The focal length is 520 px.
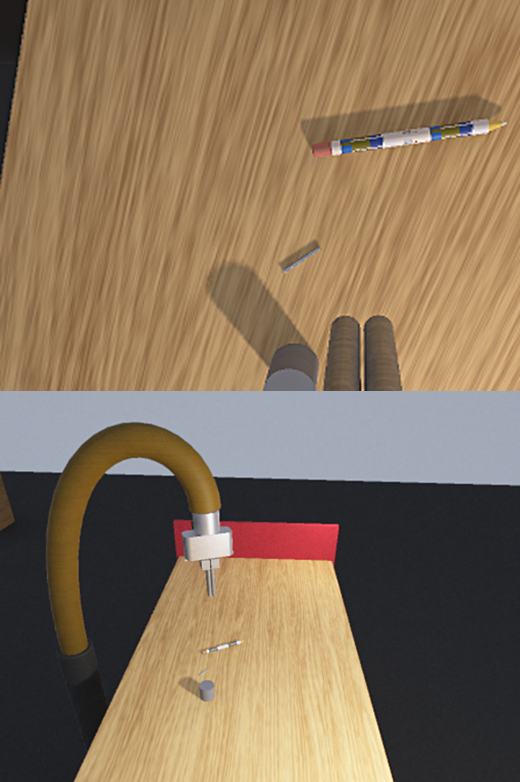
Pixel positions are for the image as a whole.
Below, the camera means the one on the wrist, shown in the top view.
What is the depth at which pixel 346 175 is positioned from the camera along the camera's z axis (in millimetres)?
334

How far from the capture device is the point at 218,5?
0.327 m

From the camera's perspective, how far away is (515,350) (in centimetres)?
33.9

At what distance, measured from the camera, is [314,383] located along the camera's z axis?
13.16 inches

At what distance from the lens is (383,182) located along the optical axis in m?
0.331

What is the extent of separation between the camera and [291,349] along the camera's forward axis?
0.358 meters

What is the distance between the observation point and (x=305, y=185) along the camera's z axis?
0.340 m

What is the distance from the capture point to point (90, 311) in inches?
15.19
